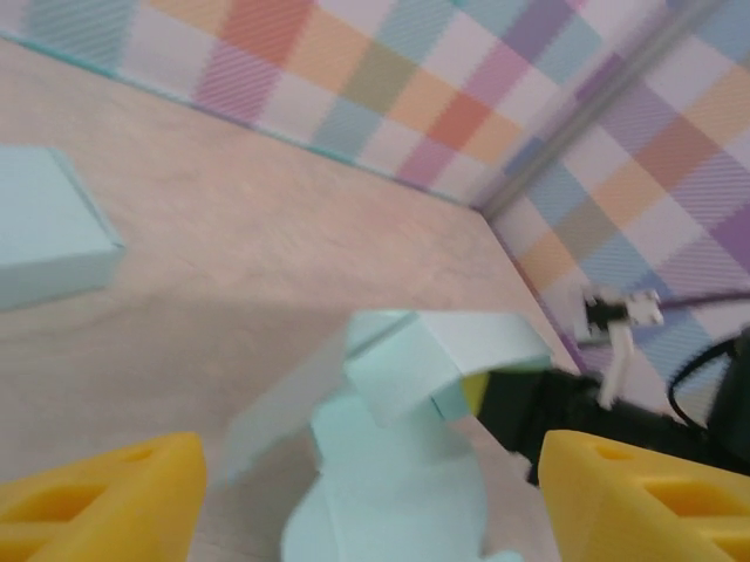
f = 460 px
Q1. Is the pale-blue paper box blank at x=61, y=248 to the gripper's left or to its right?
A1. Left.

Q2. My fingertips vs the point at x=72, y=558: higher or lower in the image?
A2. Higher.

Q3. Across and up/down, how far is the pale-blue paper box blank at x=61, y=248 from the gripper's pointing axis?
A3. Left 195 mm, down 35 mm.

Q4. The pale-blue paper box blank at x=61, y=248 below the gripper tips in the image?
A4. No.

